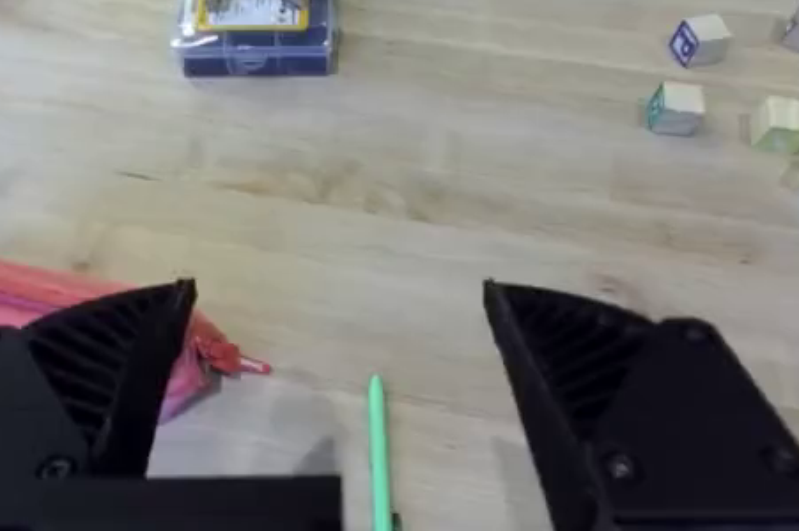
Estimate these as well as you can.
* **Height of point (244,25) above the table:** 0.037 m.
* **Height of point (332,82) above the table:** 0.000 m.
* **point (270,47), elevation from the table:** 0.032 m.
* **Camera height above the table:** 0.421 m.
